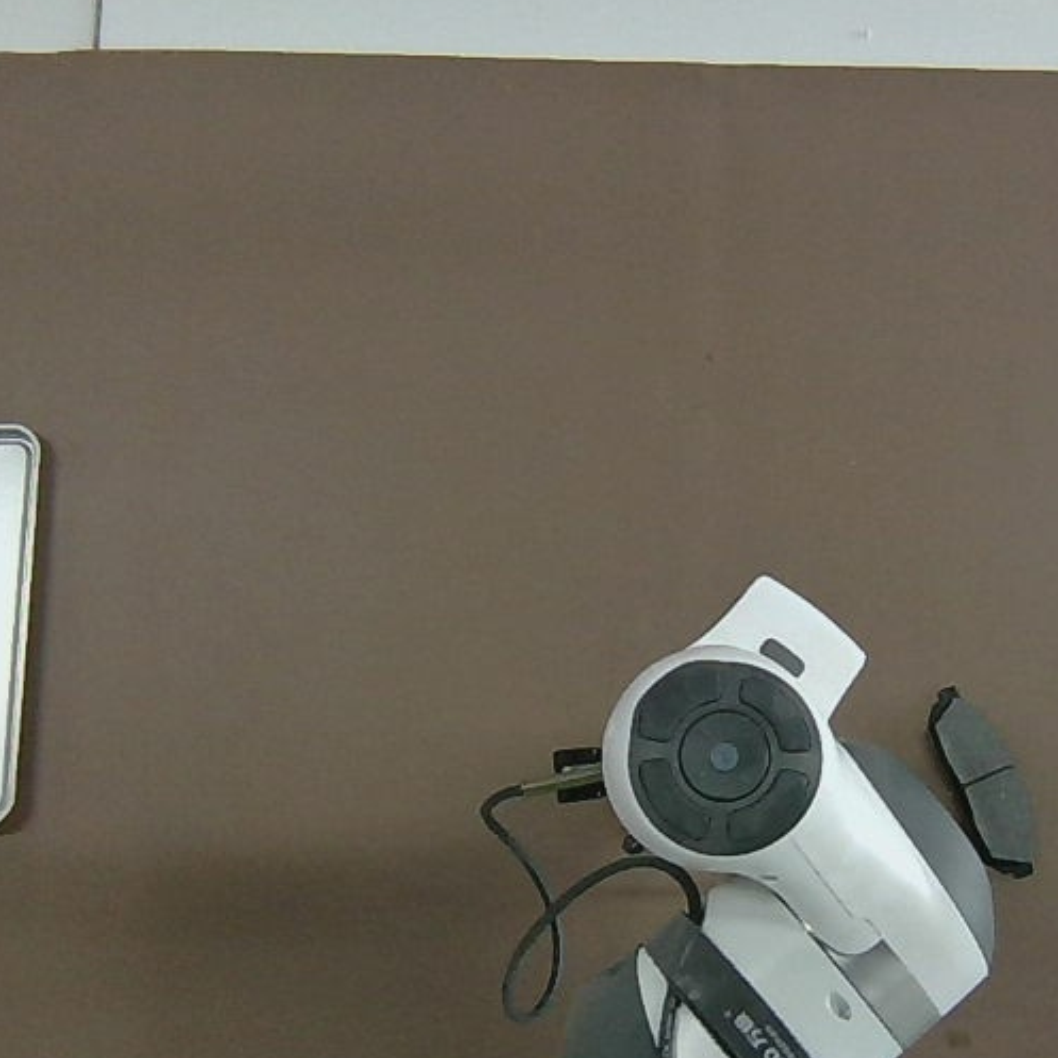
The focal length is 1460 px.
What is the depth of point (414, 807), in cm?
86.2
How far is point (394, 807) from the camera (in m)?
0.862
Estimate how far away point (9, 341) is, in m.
0.896
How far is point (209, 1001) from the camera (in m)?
0.849
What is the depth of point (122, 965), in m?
0.850
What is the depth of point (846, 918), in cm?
53.6
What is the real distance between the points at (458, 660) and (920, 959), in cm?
41.8
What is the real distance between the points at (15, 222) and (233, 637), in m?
0.300
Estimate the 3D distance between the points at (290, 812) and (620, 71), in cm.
50.6
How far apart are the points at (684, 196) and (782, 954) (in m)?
0.548
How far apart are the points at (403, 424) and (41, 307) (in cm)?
23.5
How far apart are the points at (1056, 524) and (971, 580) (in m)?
0.063
